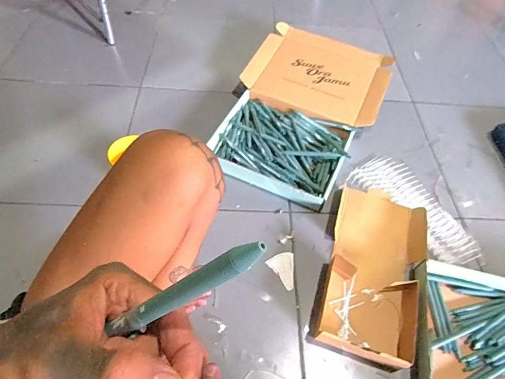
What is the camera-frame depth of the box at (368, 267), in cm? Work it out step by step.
Edge pixels: (392, 201), (356, 356)
Physical size across the view ≈ 32.4 cm
Size in the image = √((392 − 356)² + (356 − 201)²) = 159 px
Focal length ≈ 340 px
Depth = focal length × physical size / size in the image = 340 × 32.4 / 159 = 69.3 cm
